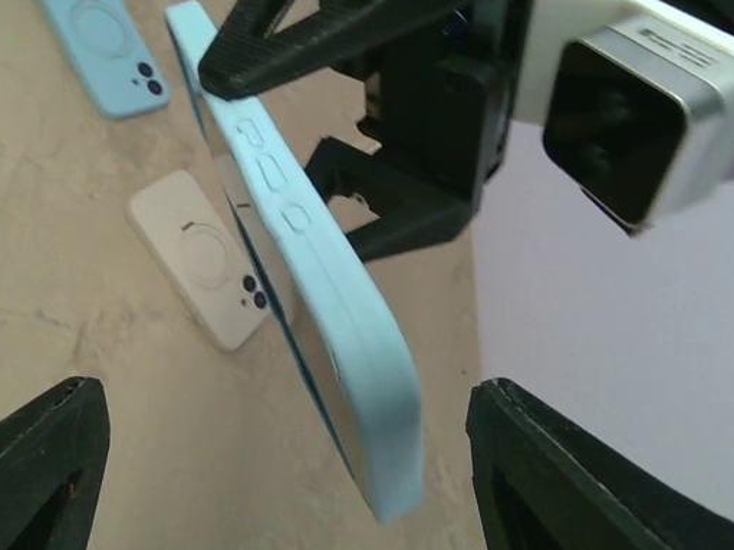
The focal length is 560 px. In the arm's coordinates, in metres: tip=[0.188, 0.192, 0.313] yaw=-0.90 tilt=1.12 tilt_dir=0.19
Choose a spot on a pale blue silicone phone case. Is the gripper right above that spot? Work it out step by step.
Pale blue silicone phone case: at (358, 326)
Going straight down, the gripper lands at: (287, 410)
Gap right in the picture: about -0.003 m
Gap up in the picture: about 0.010 m
Picture right, in the arm's axes = (cos(yaw), sin(yaw)) = (cos(-0.90), sin(-0.90)) = (0.622, -0.783)
Picture up, in the arm's axes = (-sin(yaw), cos(yaw)) = (0.783, 0.622)
Move = gap right * picture right + gap up * picture up = -0.003 * (0.622, -0.783) + 0.010 * (0.783, 0.622) = (0.006, 0.009) m
Goal = tip + move = (0.188, 0.192) + (0.006, 0.009) = (0.194, 0.201) m
Distance to move = sqrt(0.006^2 + 0.009^2) = 0.011 m
Lined up (within 0.02 m)? 0.011 < 0.02, so yes
